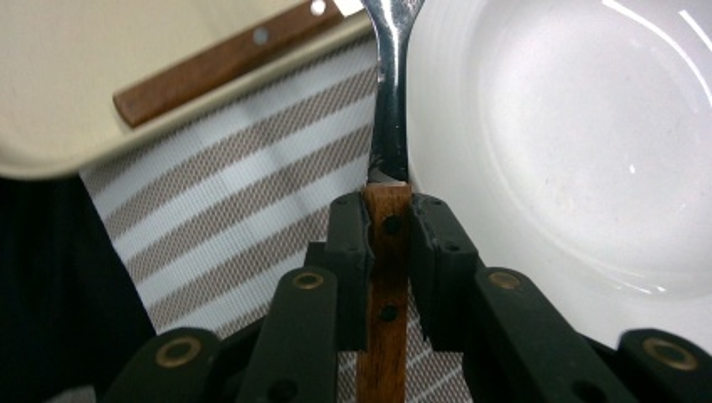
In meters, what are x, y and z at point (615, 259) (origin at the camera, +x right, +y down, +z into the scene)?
(0.107, 0.023, 0.148)

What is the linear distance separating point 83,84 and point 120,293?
86 millimetres

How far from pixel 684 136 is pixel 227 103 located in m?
0.21

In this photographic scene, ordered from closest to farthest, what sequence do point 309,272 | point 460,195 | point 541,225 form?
1. point 309,272
2. point 460,195
3. point 541,225

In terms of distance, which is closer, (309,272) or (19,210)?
(309,272)

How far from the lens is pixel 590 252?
0.15 metres

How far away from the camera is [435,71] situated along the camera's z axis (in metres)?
0.13

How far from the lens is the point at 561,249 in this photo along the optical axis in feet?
0.47

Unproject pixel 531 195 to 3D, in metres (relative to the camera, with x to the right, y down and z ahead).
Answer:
(0.076, -0.003, 0.156)

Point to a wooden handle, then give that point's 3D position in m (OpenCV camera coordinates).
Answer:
(388, 259), at (0.009, 0.015, 0.094)

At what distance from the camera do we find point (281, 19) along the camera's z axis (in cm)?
14.8

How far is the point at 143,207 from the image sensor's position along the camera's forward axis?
0.14m

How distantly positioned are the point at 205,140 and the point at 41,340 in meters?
0.10

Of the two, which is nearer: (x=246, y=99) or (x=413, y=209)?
(x=413, y=209)

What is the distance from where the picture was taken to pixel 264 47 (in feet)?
0.47

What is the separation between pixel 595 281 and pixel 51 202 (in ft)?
0.70

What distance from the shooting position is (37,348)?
14.4 cm

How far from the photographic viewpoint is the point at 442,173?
0.13 meters
